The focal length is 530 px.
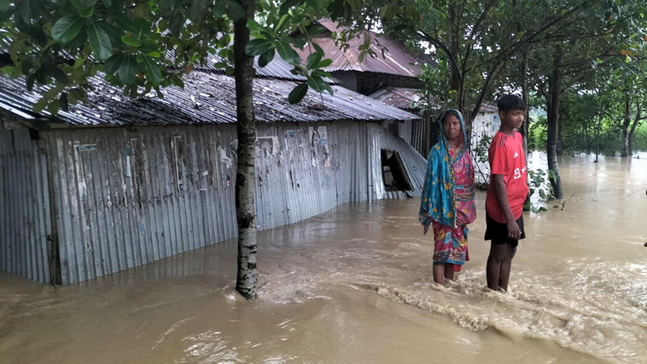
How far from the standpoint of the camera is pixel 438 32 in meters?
7.64

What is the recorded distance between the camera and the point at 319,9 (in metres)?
5.00

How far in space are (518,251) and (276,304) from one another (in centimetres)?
387

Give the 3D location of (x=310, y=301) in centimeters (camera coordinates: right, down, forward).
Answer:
(-13, 116, 512)

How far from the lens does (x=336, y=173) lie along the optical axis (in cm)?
1058

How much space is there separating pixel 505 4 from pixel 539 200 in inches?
207

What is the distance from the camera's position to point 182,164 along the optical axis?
22.1ft

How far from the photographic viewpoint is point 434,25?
751cm

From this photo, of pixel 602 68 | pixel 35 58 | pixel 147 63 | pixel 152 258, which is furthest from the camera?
pixel 602 68

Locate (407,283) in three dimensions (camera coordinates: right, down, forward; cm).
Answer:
(90, 108, 563)

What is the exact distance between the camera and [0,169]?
559cm

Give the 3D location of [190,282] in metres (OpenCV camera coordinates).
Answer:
(-1.44, 1.08, 5.67)

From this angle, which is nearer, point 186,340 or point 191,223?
point 186,340

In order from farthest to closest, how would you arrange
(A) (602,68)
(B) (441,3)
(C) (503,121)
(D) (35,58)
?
1. (A) (602,68)
2. (B) (441,3)
3. (C) (503,121)
4. (D) (35,58)

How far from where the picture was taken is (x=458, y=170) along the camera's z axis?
16.2 ft

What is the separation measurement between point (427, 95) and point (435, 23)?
518 cm

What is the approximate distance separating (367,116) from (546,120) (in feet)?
54.5

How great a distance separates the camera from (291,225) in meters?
8.79

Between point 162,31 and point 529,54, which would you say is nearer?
point 162,31

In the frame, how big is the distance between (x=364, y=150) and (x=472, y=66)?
3.34m

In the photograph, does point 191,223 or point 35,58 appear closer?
point 35,58

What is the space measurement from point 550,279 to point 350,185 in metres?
5.73

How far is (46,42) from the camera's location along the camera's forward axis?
12.2 ft
